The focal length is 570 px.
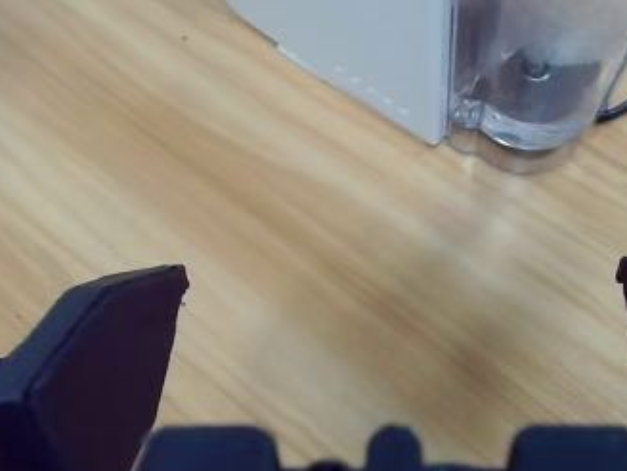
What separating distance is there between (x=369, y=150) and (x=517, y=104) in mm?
97

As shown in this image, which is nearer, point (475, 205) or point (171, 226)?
point (475, 205)

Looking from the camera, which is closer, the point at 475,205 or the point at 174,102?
the point at 475,205

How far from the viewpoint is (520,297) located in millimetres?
286

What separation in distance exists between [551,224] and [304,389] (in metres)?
0.16

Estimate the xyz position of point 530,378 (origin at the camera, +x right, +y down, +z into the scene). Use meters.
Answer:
(0.108, 0.071, 0.269)

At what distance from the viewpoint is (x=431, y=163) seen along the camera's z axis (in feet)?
1.08

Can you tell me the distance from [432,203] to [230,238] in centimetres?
11.6

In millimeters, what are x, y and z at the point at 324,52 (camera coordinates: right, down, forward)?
(7, -103, 338)

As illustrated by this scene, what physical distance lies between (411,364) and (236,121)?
0.18 metres

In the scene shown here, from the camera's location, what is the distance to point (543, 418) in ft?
0.85

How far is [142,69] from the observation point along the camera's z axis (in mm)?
395

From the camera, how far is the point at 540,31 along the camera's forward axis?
0.730ft

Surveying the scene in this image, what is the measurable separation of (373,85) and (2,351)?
250mm

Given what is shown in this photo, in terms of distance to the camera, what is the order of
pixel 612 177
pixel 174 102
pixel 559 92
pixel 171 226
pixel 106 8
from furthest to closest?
pixel 106 8 > pixel 174 102 > pixel 171 226 > pixel 612 177 > pixel 559 92

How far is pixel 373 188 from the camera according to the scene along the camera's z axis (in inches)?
12.96

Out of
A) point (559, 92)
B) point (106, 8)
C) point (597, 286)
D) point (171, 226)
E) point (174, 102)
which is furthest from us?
point (106, 8)

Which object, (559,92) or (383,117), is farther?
(383,117)

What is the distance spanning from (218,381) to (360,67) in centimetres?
18.5

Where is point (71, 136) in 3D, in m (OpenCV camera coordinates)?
(-0.147, -0.059, 0.383)

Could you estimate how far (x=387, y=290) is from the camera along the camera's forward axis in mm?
303

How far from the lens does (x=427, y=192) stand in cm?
32.2

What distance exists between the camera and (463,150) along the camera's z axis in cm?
32.5
